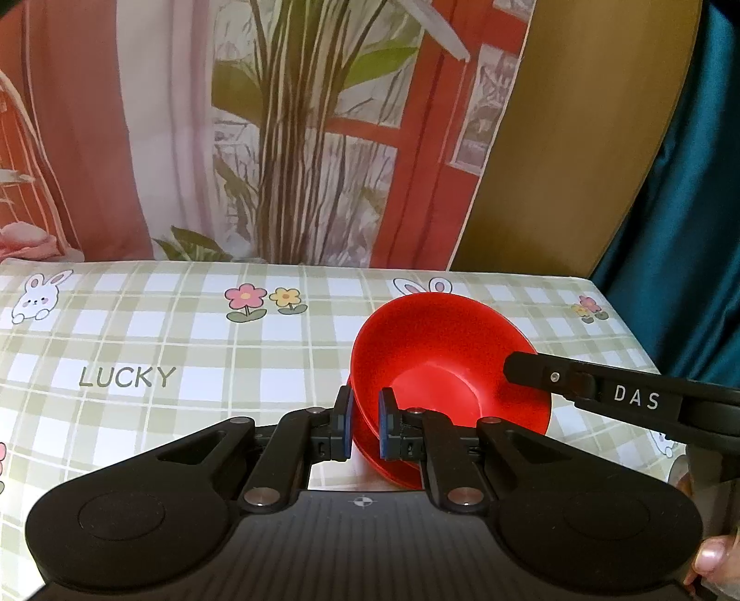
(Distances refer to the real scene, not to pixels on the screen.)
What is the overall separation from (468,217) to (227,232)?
279 mm

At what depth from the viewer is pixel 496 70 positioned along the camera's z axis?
26.1 cm

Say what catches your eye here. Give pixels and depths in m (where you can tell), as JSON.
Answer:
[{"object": "green checked tablecloth", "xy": [185, 352], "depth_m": 0.253}, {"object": "table", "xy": [139, 352], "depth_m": 0.240}, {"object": "printed backdrop", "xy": [278, 139], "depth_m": 0.290}, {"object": "teal curtain", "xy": [694, 231]}, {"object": "ochre wall", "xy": [578, 139], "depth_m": 0.324}]

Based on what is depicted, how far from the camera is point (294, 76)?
0.24m

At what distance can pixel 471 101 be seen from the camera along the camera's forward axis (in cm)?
28.5

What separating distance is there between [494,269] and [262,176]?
33.1cm

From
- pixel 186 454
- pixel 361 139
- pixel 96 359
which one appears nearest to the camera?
pixel 186 454

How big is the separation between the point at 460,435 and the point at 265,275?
294mm

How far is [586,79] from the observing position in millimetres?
264

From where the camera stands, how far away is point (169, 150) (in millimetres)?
270

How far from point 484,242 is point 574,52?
27.7 cm

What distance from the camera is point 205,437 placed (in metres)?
0.08

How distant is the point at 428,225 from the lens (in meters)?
0.39

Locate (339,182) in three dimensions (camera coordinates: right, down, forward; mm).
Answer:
(-27, -129, 336)

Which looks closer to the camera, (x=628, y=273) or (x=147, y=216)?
(x=147, y=216)

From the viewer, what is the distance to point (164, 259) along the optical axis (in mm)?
369

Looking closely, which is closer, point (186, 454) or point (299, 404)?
point (186, 454)

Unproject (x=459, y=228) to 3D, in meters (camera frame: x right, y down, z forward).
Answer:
(0.112, -0.095, 0.394)
